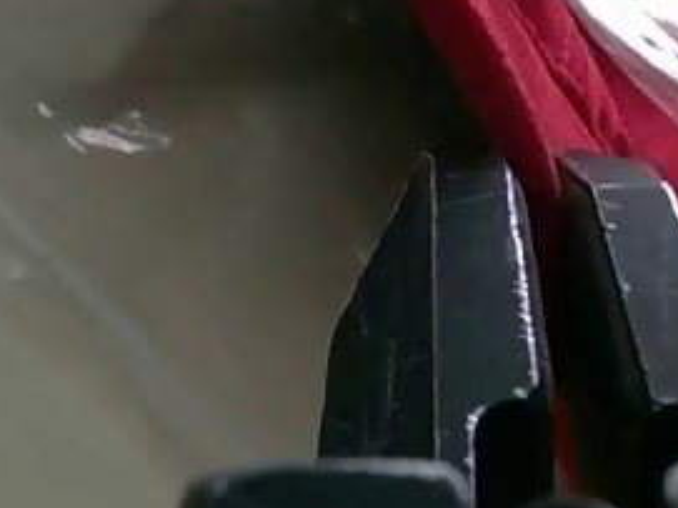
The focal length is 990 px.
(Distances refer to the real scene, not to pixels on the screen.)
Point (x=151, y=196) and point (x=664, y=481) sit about 130 mm from each other.
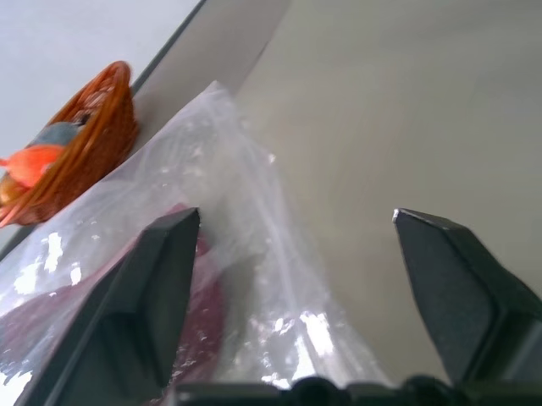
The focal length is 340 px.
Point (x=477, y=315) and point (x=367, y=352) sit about 45 mm from each other.
